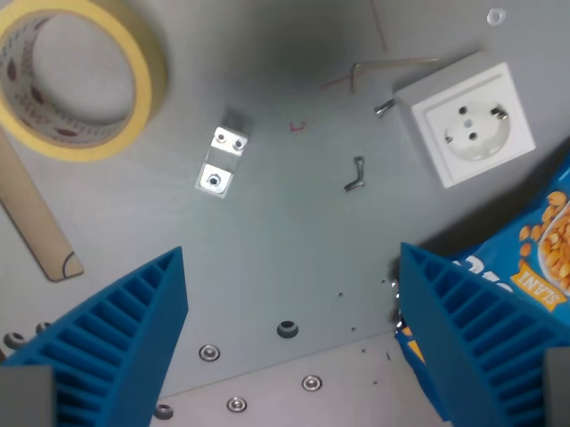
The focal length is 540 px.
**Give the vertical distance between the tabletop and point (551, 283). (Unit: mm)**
~41 mm.

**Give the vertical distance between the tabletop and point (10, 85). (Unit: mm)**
~35 mm.

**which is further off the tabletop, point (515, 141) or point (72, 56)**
Point (515, 141).

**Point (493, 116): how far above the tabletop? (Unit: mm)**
~36 mm.

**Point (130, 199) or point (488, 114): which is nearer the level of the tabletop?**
Point (130, 199).

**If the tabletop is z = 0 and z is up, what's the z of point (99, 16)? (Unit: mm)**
~46 mm.

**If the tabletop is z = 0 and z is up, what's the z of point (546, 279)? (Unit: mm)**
~41 mm.

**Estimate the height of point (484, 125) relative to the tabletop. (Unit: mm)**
~34 mm.

